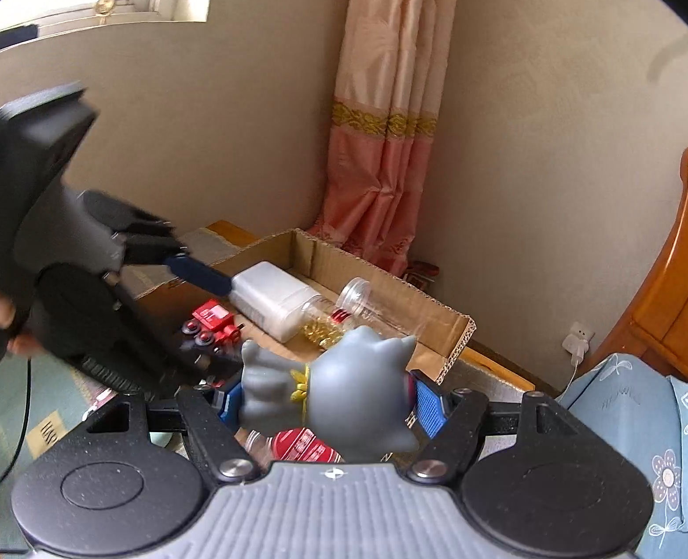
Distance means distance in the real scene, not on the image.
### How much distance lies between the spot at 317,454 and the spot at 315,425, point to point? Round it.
roughly 12 centimetres

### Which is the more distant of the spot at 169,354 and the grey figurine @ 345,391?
the spot at 169,354

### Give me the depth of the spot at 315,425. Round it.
roughly 11 centimetres

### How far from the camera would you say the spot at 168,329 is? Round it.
roughly 30 centimetres

